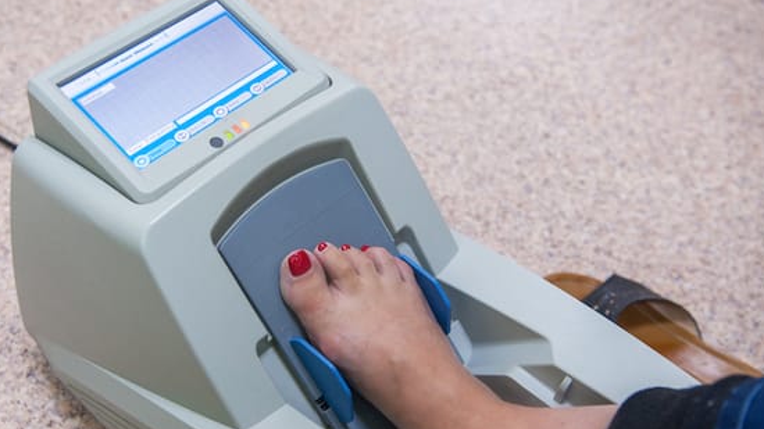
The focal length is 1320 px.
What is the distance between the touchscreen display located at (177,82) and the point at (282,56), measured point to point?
87 mm
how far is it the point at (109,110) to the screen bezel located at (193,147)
68 mm
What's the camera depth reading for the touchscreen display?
977 mm
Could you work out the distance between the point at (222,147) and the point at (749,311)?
590 mm
